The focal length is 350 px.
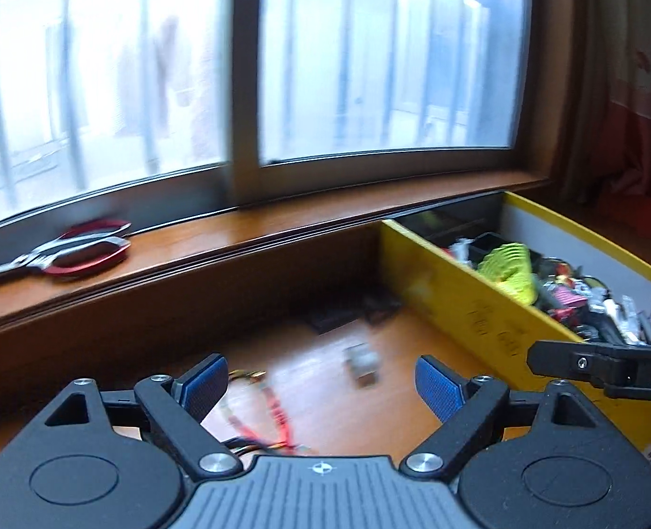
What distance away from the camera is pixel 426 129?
617mm

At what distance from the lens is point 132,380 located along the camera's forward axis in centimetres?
30.8

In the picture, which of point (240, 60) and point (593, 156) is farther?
point (593, 156)

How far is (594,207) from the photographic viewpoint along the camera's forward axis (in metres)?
0.872

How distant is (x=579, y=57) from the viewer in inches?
23.01

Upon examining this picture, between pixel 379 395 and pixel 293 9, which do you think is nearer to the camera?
pixel 379 395

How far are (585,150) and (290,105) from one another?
0.848 m

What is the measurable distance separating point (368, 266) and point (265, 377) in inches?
8.08

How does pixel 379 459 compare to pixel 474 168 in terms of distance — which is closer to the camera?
pixel 379 459

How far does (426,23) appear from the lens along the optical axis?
0.513 meters

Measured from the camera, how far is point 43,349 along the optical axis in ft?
0.848

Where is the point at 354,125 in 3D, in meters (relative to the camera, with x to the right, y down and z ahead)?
(0.046, -0.221, 0.529)

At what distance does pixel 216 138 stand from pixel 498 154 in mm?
620

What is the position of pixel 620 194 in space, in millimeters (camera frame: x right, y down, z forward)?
(895, -219, 777)

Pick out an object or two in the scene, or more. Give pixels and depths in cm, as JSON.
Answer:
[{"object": "small grey block", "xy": [361, 362], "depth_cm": 33.1}, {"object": "yellow box", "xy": [460, 296], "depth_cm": 35.2}]

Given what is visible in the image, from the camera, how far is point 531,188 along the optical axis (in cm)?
67.0

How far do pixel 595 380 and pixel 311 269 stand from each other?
0.317m

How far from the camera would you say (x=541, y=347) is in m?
0.231
